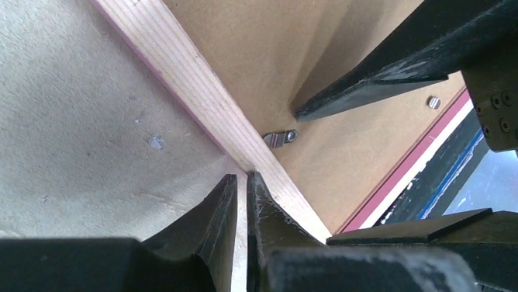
Query: Is the gripper's aim off the brown backing board at pixel 288,3 by no more than 4 centimetres?
A. No
B. Yes
Result: A
Query: Along the line the hand is pointing, how far ahead of the fingertips does the brown backing board at pixel 288,3 lie?
A. 8.5 centimetres
B. 14.4 centimetres
C. 5.0 centimetres
Result: C
